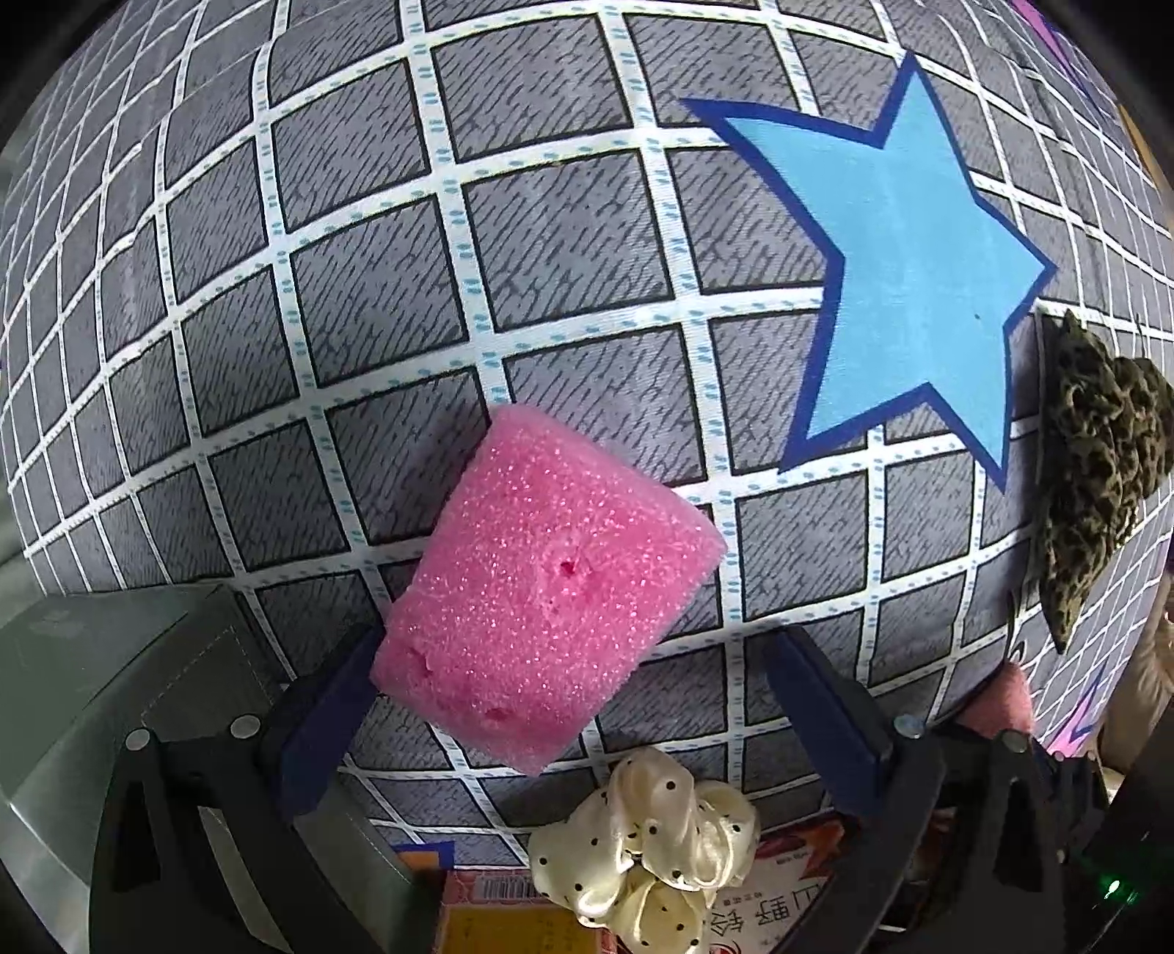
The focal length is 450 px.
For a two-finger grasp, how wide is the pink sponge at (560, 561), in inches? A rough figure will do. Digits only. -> 2
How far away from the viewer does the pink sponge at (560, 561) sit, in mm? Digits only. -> 86
